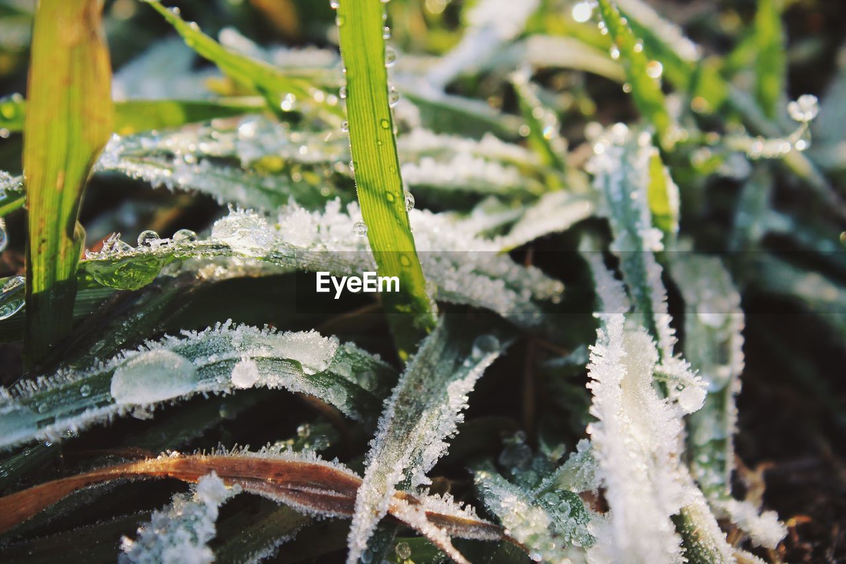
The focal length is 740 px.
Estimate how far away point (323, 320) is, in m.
0.073
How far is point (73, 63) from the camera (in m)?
0.052
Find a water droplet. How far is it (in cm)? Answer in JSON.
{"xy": [153, 377], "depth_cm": 5.8}
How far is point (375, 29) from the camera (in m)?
0.058
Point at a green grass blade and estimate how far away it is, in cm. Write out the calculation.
Location: (540, 127)
Endpoints: (519, 73), (560, 186)
Size in pixels = sqrt((560 - 519)**2 + (186 - 73)**2) = 120 px
True size ~ 1.4 cm
Depth = focal length * true size / size in pixels = 740 * 1.4 / 120 = 8.6 cm
